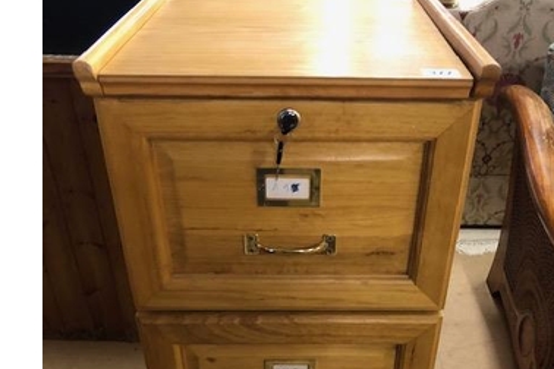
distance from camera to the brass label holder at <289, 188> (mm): 1137
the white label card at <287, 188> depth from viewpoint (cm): 113.7
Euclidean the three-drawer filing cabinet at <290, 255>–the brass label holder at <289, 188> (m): 0.104
